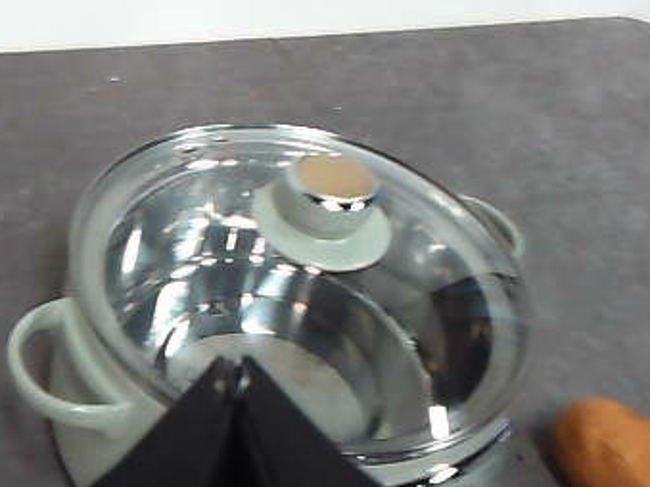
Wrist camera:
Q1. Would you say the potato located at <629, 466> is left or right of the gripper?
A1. right

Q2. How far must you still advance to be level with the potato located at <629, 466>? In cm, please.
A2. 30.0 centimeters

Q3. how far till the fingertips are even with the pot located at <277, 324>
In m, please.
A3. 0.389 meters

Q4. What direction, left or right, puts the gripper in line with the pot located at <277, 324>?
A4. right

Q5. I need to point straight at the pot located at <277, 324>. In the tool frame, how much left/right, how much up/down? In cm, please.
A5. right by 2.9 centimeters / down by 19.7 centimeters

